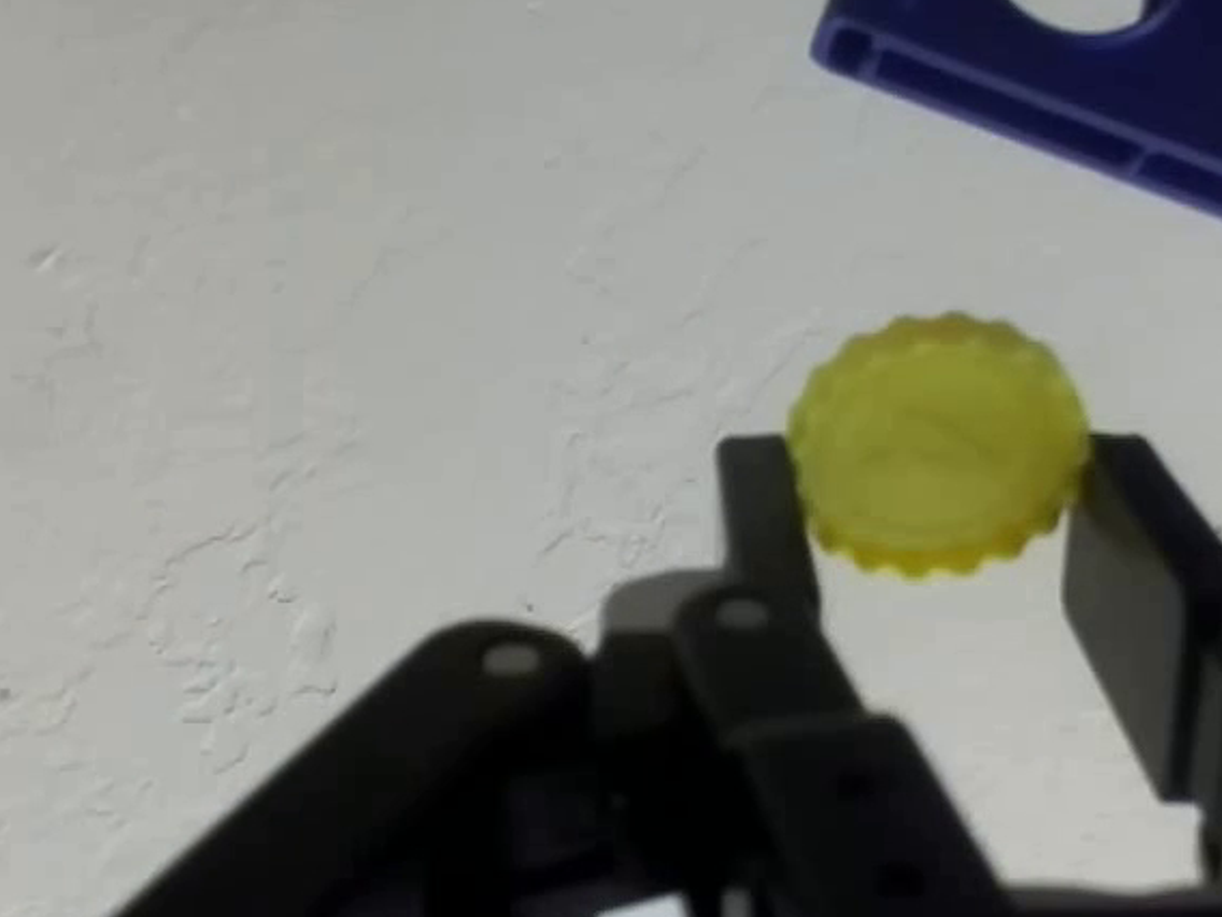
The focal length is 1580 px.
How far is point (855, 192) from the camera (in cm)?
39.0
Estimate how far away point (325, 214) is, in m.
0.307
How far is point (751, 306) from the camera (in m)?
0.372
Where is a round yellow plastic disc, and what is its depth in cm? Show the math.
Pixel: (939, 420)
Edge pixels: (927, 319), (950, 572)
Span in pixels = √((950 - 927)² + (572 - 319)²) = 254 px
Actual span ≈ 2.8 cm
Distance = focal length · actual span / span in pixels = 1580 · 2.8 / 254 = 17.4 cm
